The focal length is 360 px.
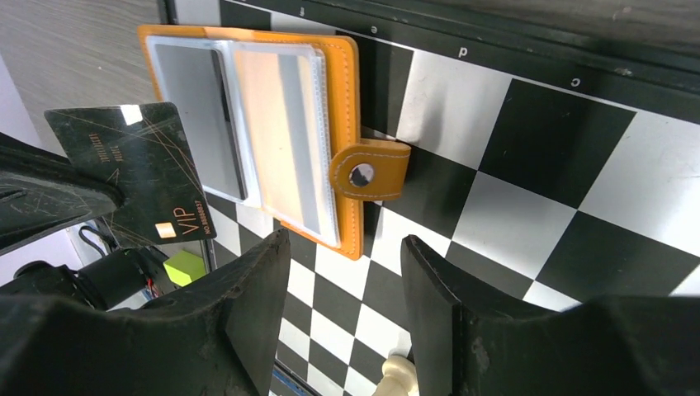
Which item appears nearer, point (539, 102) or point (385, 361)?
point (539, 102)

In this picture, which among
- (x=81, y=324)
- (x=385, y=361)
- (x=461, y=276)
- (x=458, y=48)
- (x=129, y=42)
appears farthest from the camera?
(x=129, y=42)

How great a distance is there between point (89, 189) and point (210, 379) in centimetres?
14.7

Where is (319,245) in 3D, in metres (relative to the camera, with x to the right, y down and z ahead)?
(-0.019, 0.027, 0.211)

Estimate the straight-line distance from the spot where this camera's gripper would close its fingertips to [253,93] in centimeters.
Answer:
8.1

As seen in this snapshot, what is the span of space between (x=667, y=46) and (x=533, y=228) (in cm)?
6.6

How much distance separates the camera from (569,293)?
0.13 metres

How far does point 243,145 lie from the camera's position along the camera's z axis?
7.51 inches

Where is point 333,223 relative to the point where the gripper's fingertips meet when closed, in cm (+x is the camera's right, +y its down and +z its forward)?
(-0.5, -0.5, 1.9)

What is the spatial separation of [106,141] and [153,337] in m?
0.15

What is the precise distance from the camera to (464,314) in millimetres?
66

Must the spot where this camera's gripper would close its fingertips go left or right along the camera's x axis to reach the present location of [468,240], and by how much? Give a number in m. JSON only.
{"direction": "right", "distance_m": 0.052}

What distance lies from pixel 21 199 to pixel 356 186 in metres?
0.15

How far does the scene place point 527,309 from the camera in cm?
7.0

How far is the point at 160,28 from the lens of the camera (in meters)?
0.19

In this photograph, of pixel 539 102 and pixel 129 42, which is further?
pixel 129 42

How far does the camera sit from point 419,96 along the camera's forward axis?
134 mm

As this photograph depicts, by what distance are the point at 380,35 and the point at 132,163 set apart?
5.09 inches

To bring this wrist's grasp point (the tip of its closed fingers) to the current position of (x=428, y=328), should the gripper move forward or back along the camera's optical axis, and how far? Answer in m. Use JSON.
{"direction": "back", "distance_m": 0.056}

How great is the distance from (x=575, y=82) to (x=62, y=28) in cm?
41.7

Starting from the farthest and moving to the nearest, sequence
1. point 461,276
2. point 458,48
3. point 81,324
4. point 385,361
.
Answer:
point 385,361 > point 458,48 > point 461,276 > point 81,324

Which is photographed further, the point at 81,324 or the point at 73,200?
the point at 73,200

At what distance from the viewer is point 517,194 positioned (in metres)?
0.13

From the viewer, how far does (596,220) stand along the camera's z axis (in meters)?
0.12

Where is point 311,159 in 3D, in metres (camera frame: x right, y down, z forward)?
(-0.018, -0.017, 0.157)

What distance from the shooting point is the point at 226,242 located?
27.8 centimetres

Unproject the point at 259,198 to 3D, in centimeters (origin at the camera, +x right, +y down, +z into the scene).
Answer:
(-5.3, -0.1, 20.4)
